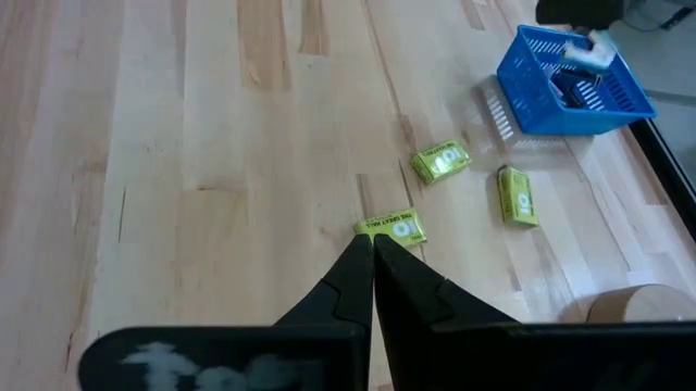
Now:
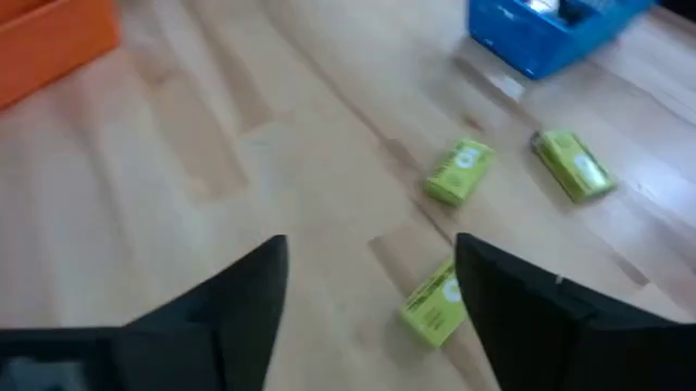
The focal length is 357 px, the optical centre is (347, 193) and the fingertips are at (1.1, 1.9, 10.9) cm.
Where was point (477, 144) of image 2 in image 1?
[462, 151]
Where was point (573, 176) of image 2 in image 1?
[512, 204]
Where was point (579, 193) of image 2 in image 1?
[509, 216]
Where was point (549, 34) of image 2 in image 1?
[549, 104]
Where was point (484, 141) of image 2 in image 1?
[467, 151]
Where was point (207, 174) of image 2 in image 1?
[261, 67]
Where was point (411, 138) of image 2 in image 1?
[419, 123]
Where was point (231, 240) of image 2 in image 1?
[261, 130]
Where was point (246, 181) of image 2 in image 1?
[289, 88]
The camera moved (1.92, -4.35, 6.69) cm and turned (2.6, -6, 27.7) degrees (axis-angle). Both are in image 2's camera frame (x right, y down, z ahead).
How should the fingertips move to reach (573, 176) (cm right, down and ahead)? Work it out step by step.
In image 1: (512, 204)
Lens distortion: small
With the camera's turn undone = (512, 204) rotated by (-2.6, 6, -27.7) degrees = (547, 129)
Disparity in y = 129 - 176 = -47 px
Pixels from centre = 129 - 193 = -64 px
Depth = (focal length × move down - pixels from centre × move ahead) / disparity = (357 × (-4.35) - (-64) × 6.69) / (-47) = (-1552.95 - (-428.16)) / (-47) = -1124.79 / (-47) = 23.9 cm
Right of the camera ≈ 15.4 cm
Down from the camera ≈ -1.1 cm
Offset = (right, down, depth) - fingertips = (15.4, -1.1, 23.9) - (1.1, 1.9, 10.9) = (14.3, -3.0, 13.0) cm
Would closing now pinch that exact spot? no
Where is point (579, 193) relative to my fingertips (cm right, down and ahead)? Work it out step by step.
In image 1: (509, 216)
Lens distortion: small
With the camera's turn undone = (509, 216) rotated by (-2.6, 6, -27.7) degrees = (550, 142)
Disparity in y = 142 - 193 = -51 px
Pixels from centre = 142 - 193 = -51 px
Depth = (focal length × move down - pixels from centre × move ahead) / disparity = (357 × (-4.35) - (-51) × 6.69) / (-51) = (-1552.95 - (-341.19)) / (-51) = -1211.76 / (-51) = 23.8 cm
Right of the camera ≈ 15.7 cm
Down from the camera ≈ 0.0 cm
Offset = (right, down, depth) - fingertips = (15.7, 0.0, 23.8) - (1.1, 1.9, 10.9) = (14.6, -1.9, 12.9) cm
Would closing now pinch that exact spot? no
